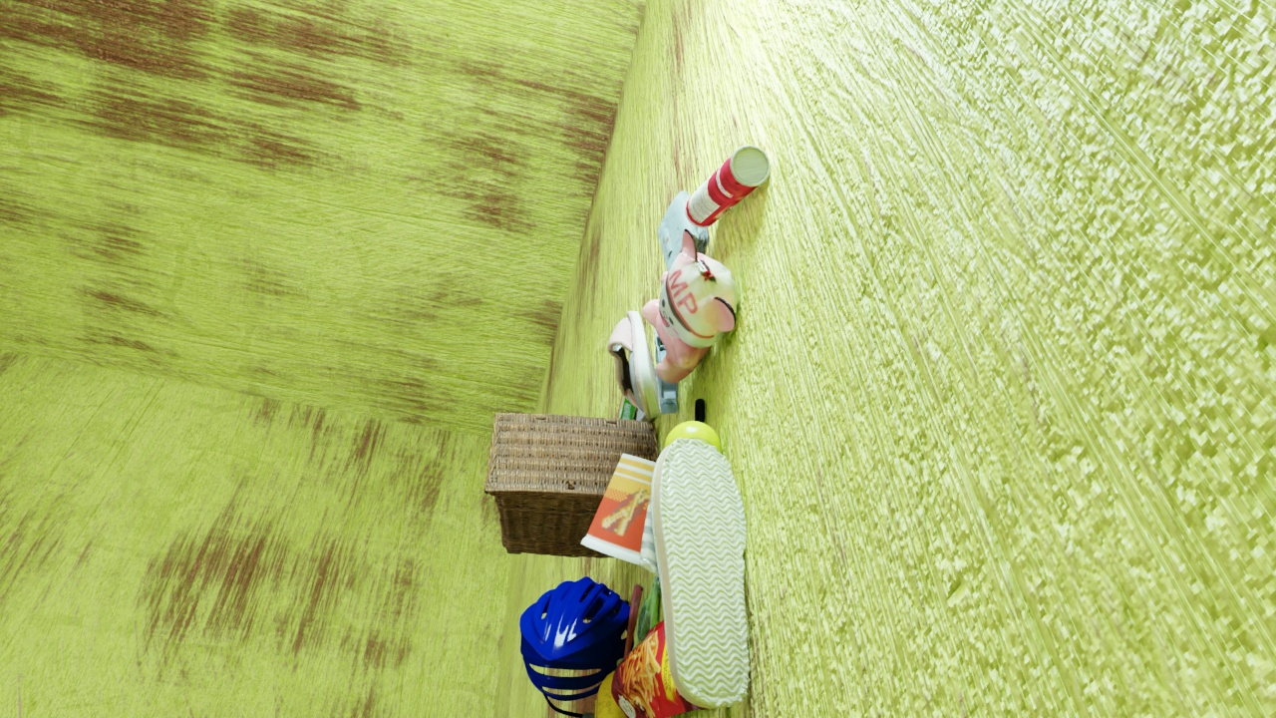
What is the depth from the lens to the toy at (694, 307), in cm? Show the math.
Edge pixels: (720, 262), (657, 375)
Real size across the line of sight ≈ 16.4 cm
Size in pixels = sqrt((720 - 657)^2 + (375 - 262)^2) = 129 px
Focal length ≈ 910 px
Distance = focal length * real size / size in pixels = 910 * 16.4 / 129 = 115.7 cm
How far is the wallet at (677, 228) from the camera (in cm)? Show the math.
Edge pixels: (685, 191), (665, 268)
Real size across the line of sight ≈ 12.1 cm
Size in pixels = sqrt((685 - 665)^2 + (268 - 191)^2) = 80 px
Distance = focal length * real size / size in pixels = 910 * 12.1 / 80 = 137.6 cm
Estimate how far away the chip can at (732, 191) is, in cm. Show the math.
Edge pixels: (687, 217), (765, 154)
Real size across the line of sight ≈ 12.9 cm
Size in pixels = sqrt((765 - 687)^2 + (217 - 154)^2) = 100 px
Distance = focal length * real size / size in pixels = 910 * 12.9 / 100 = 117.4 cm
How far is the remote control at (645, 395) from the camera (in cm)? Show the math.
Edge pixels: (644, 364), (649, 419)
Real size across the line of sight ≈ 8.8 cm
Size in pixels = sqrt((649 - 644)^2 + (419 - 364)^2) = 55 px
Distance = focal length * real size / size in pixels = 910 * 8.8 / 55 = 145.6 cm
